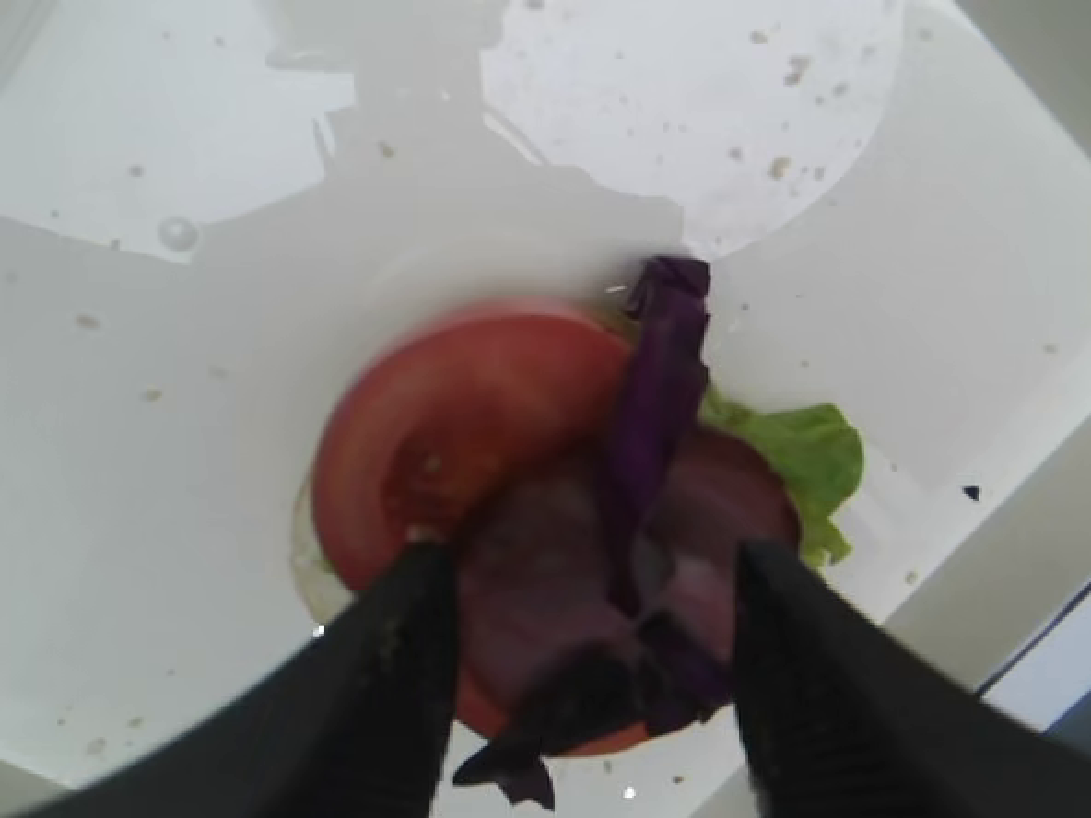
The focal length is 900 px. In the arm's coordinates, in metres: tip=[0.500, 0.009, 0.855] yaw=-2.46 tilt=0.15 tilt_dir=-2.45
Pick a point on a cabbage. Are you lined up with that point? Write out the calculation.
Cabbage: pixel (645, 463)
Spot straight below the gripper: (574, 520)
Offset right in the image ≈ 0.011 m
Offset up in the image ≈ 0.010 m
Image right, in the arm's axes = (cos(yaw), sin(yaw)) = (cos(-2.46), sin(-2.46)) = (-0.777, -0.630)
Image up, in the arm's axes = (-sin(yaw), cos(yaw)) = (0.630, -0.777)
Move = offset right × image right + offset up × image up = 0.011 × (-0.777, -0.630) + 0.010 × (0.630, -0.777) = (-0.002, -0.015) m
Target = tip + move = (0.500, 0.009) + (-0.002, -0.015) = (0.498, -0.006) m
Length of the move = √((-0.002)² + (-0.015)²) = 0.015 m
Lined up (within 0.02 m)? 0.015 < 0.02, so yes
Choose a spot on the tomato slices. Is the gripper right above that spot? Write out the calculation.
Tomato slices: pixel (452, 433)
Spot straight below the gripper: (574, 520)
Offset right in the image ≈ -0.018 m
Offset up in the image ≈ 0.013 m
Image right, in the arm's axes = (cos(yaw), sin(yaw)) = (cos(-2.46), sin(-2.46)) = (-0.777, -0.630)
Image up, in the arm's axes = (-sin(yaw), cos(yaw)) = (0.630, -0.777)
Move = offset right × image right + offset up × image up = -0.018 × (-0.777, -0.630) + 0.013 × (0.630, -0.777) = (0.022, 0.001) m
Target = tip + move = (0.500, 0.009) + (0.022, 0.001) = (0.522, 0.010) m
Length of the move = √(0.022² + 0.001²) = 0.022 m
Lined up (within 0.02 m)? 0.022 ≥ 0.02, so no
